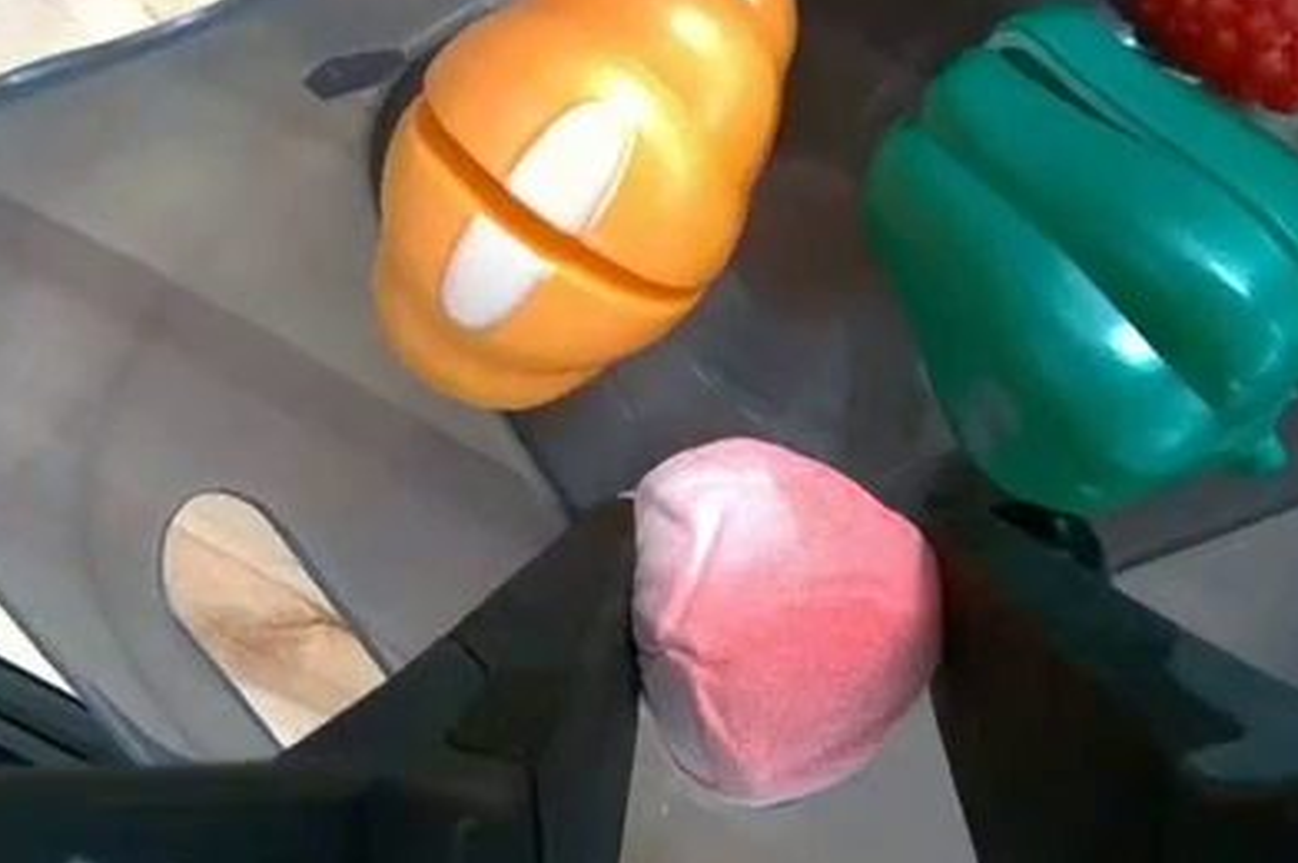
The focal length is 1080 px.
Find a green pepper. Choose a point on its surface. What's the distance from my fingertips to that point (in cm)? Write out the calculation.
Where the fingertips would meet: at (795, 541), depth ≈ 10.9 cm
Green pepper: at (1117, 243), depth ≈ 10.7 cm
Ahead = object depth − fingertip depth = 10.7 − 10.9 = -0.2 cm
Right of the fingertips ≈ 3.2 cm
Down from the fingertips ≈ -3.0 cm
Distance = √(ahead² + right² + down²) = √((-0.2)² + 3.2² + (-3.0)²) = 4.4 cm
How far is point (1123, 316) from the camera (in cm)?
10.7
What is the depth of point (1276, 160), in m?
0.11
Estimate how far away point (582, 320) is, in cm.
12.7
